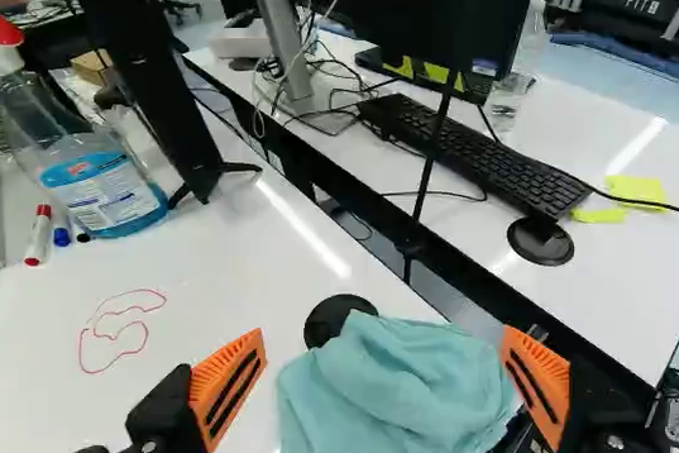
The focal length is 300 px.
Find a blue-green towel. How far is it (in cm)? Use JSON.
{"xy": [387, 409], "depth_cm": 25.8}
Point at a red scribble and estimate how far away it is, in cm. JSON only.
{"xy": [97, 316], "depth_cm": 35.8}
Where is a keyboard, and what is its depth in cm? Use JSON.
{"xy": [536, 187], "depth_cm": 45.0}
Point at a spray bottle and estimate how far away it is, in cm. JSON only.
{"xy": [75, 158], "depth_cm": 34.5}
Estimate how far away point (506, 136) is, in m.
0.574
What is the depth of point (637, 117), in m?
0.629
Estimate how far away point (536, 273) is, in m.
0.390
